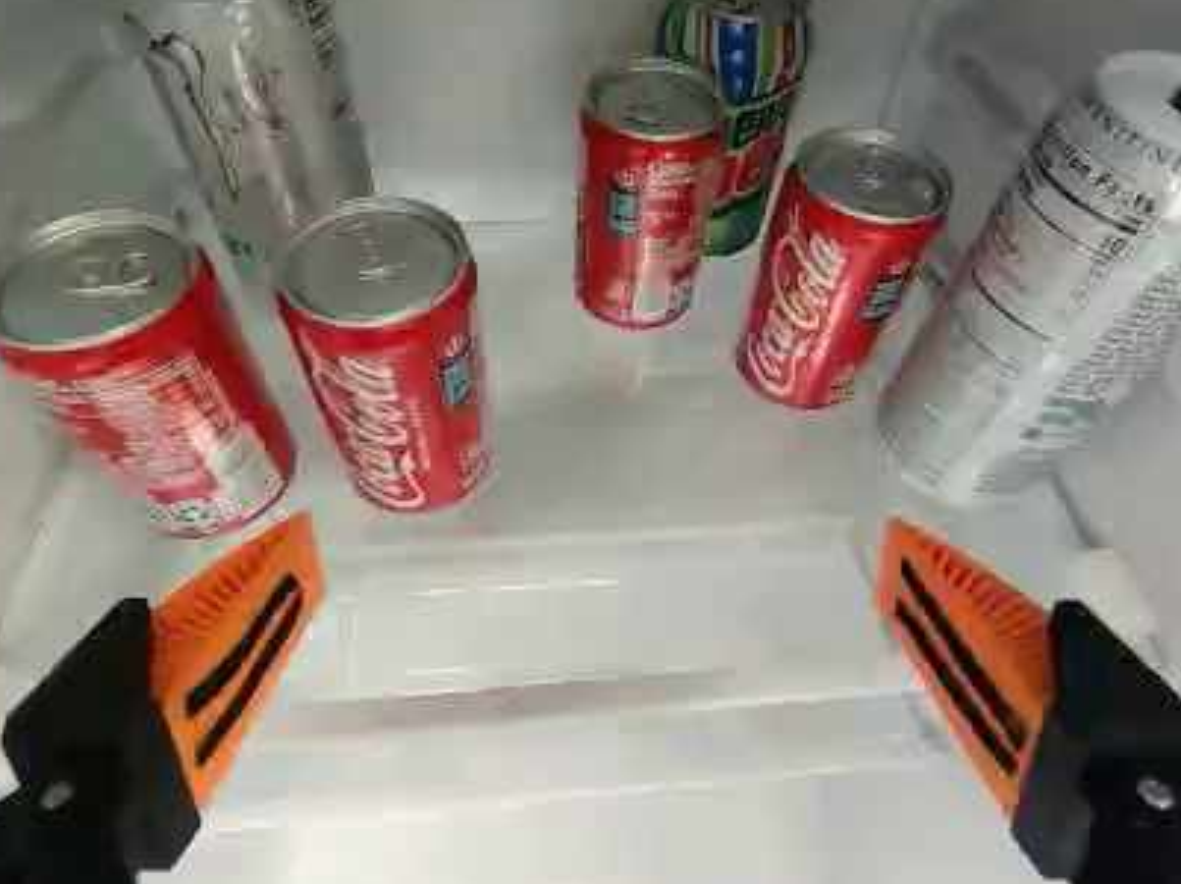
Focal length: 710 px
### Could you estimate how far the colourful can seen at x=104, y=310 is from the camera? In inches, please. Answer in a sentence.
The estimated depth of the colourful can seen at x=104, y=310 from the camera is 7.3 inches.

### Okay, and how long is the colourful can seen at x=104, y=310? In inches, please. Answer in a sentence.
At its longest, the colourful can seen at x=104, y=310 measures roughly 4.3 inches.

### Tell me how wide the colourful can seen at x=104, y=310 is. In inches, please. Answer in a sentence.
The real width of the colourful can seen at x=104, y=310 is roughly 2.2 inches.

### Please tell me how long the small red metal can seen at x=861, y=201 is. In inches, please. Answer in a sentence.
Measured along its longest side, the small red metal can seen at x=861, y=201 is about 4.3 inches.

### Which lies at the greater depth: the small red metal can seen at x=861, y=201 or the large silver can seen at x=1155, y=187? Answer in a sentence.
Between the small red metal can seen at x=861, y=201 and the large silver can seen at x=1155, y=187, the one lying at greater depth is the small red metal can.

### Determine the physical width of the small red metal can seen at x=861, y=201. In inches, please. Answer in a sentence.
The small red metal can seen at x=861, y=201 measures 2.0 inches across.

